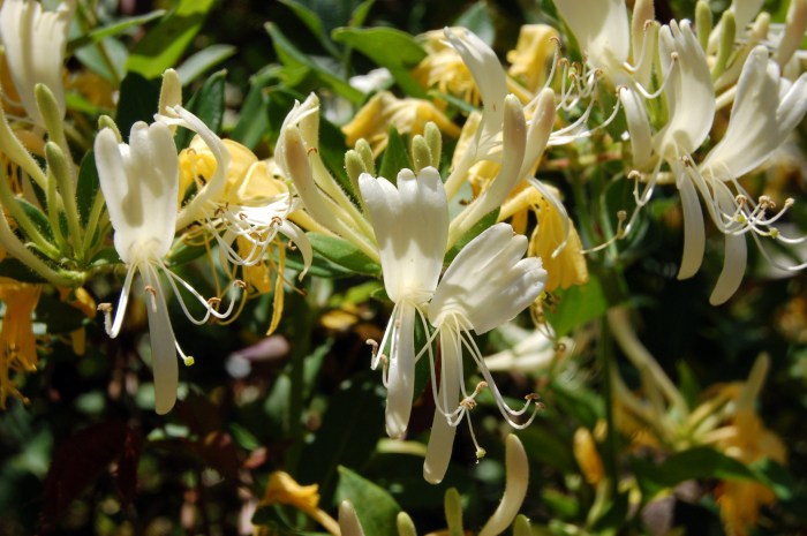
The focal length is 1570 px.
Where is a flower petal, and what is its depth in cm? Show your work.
Pixel: (408, 229)
Endpoints: (402, 170), (416, 301)
Span in pixels = sqrt((416 - 402)^2 + (301 - 170)^2) = 132 px
Physical span: about 1.7 cm
Distance from the camera = focal length * physical span / span in pixels = 1570 * 1.7 / 132 = 20.2 cm
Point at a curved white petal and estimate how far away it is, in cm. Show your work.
Pixel: (444, 405)
Endpoints: (435, 483), (454, 331)
Span in pixels = sqrt((454 - 435)^2 + (483 - 331)^2) = 153 px
Physical span: about 2.0 cm
Distance from the camera = focal length * physical span / span in pixels = 1570 * 2.0 / 153 = 20.5 cm
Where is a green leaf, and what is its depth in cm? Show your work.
Pixel: (688, 469)
Endpoints: (635, 474), (751, 469)
Span in pixels = sqrt((751 - 635)^2 + (474 - 469)^2) = 116 px
Physical span: about 2.0 cm
Distance from the camera = focal length * physical span / span in pixels = 1570 * 2.0 / 116 = 27.1 cm
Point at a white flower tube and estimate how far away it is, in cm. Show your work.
Pixel: (143, 233)
Endpoints: (134, 125), (161, 413)
Span in pixels = sqrt((161 - 134)^2 + (413 - 125)^2) = 289 px
Physical span: about 3.7 cm
Distance from the camera = focal length * physical span / span in pixels = 1570 * 3.7 / 289 = 20.1 cm
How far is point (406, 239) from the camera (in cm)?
20.0
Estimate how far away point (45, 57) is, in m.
0.239
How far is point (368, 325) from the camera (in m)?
0.307
